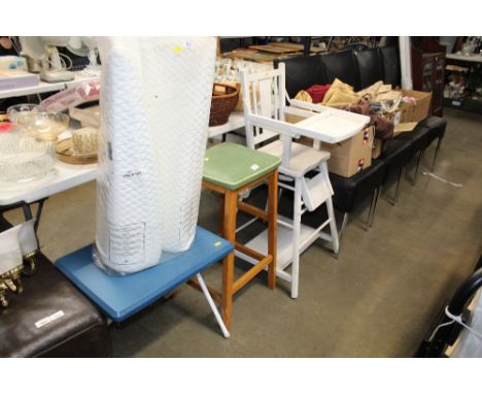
For the glass bowl seen at (43, 124) versus the wicker basket, the deeper object is the wicker basket.
For the tall white padded roll seen at (126, 165) versus the white plastic tray, the deeper object is the white plastic tray.
For the wooden stool versus the cardboard box seen at (350, 154), the deeper object is the cardboard box.
For point (77, 222) versus point (176, 43), the deeper object is point (77, 222).
The distance between the lens and point (363, 250) is 3.00 m.
The 3D distance between the glass bowl seen at (43, 124) and the wooden stool seen at (230, 184) comes to 0.74 m.
The Euclidean distance from the wicker basket seen at (222, 103) to the tall white padded roll seen at (126, 165) measures 0.88 m.
